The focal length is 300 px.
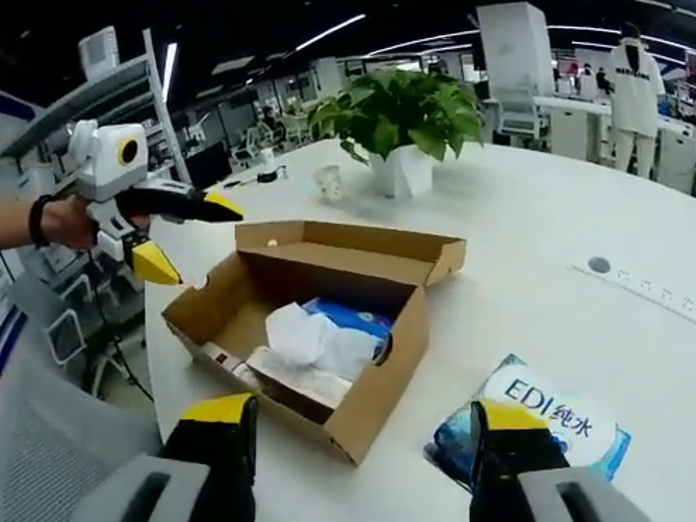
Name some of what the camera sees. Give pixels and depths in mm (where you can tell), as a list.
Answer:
- box [383, 387]: 223 mm
- socket strip [643, 289]
- blue wipes pack [572, 425]: 132 mm

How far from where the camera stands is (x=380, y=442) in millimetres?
230

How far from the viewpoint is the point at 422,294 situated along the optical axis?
0.863 ft

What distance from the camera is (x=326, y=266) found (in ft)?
1.09

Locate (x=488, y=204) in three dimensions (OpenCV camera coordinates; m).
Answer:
(0.291, -0.118, 0.561)

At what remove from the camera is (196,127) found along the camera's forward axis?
5.29 m

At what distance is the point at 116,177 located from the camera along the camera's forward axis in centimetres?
21.3

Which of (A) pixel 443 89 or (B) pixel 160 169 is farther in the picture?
(B) pixel 160 169

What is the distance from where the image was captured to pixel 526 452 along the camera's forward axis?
2.29 inches

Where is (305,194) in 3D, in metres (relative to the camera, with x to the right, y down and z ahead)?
(-0.126, -0.196, 0.861)

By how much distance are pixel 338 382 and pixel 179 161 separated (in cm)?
209.3

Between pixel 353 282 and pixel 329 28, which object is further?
pixel 329 28

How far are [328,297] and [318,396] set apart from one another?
0.486 feet

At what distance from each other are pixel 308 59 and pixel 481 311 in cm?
700.0

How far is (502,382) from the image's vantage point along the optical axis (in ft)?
0.61

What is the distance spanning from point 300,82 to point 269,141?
1.69 m

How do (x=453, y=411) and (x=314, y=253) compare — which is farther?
(x=314, y=253)

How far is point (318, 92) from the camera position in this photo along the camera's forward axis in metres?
5.89
